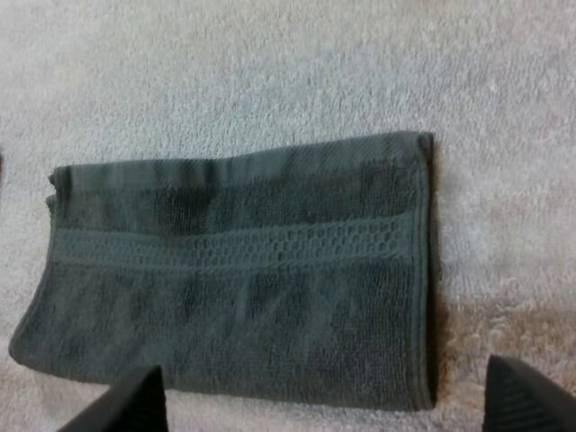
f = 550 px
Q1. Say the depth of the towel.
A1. The towel sits about 337 mm away.

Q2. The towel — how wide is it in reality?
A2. I'd say 149 mm.

